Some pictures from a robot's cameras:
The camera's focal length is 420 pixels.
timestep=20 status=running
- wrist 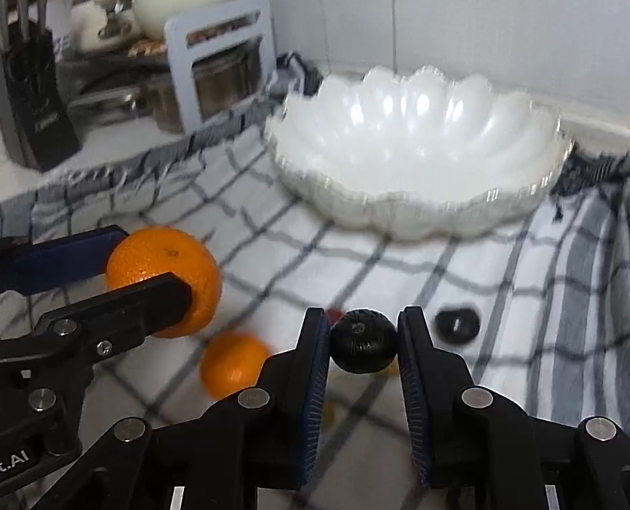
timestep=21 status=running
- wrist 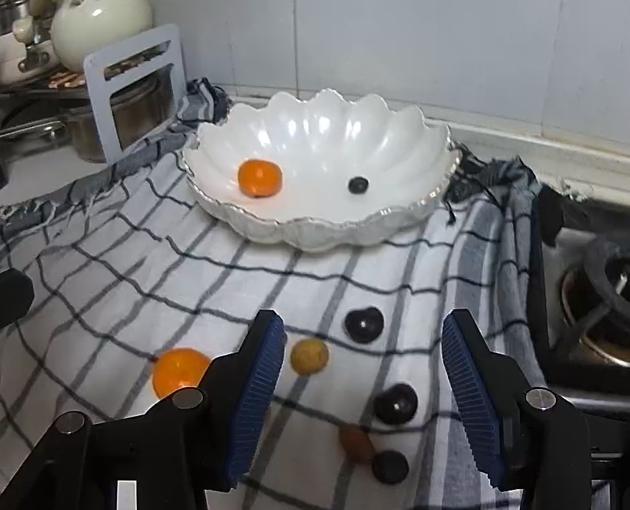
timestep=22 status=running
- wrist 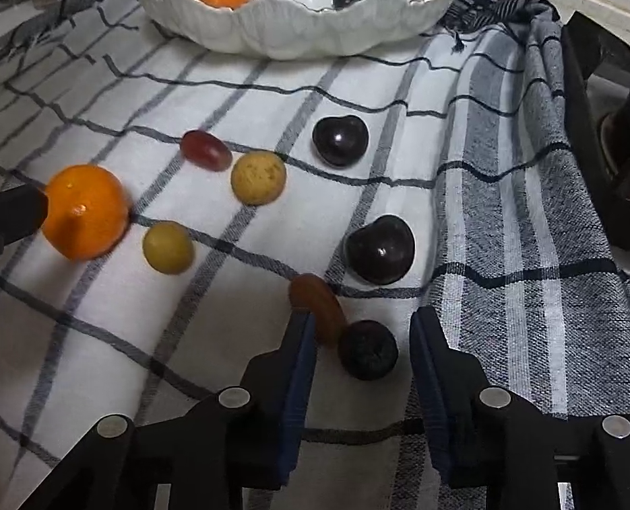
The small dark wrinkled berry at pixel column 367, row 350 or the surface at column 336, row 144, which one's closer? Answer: the small dark wrinkled berry at pixel column 367, row 350
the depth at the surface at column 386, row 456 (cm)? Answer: 12.8 cm
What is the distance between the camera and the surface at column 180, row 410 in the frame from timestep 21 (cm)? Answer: 7.9 cm
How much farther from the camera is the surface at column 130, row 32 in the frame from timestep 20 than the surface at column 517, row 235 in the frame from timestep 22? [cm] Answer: 36.0 cm
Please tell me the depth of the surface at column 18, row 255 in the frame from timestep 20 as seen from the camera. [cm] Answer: 12.8 cm
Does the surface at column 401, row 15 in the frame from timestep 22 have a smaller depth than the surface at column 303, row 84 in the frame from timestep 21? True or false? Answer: true
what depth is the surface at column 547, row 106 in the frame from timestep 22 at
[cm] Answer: 18.3 cm
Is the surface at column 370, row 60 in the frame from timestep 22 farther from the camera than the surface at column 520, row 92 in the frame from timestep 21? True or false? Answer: false
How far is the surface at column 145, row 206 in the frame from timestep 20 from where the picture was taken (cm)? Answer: 40.2 cm
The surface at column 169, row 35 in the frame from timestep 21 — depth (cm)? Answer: 50.8 cm
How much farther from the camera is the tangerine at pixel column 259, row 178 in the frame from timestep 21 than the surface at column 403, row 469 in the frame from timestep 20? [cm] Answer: 22.2 cm
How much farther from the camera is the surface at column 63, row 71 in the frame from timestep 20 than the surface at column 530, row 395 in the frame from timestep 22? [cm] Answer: 48.5 cm
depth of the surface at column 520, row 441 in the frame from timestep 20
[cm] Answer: 6.3 cm
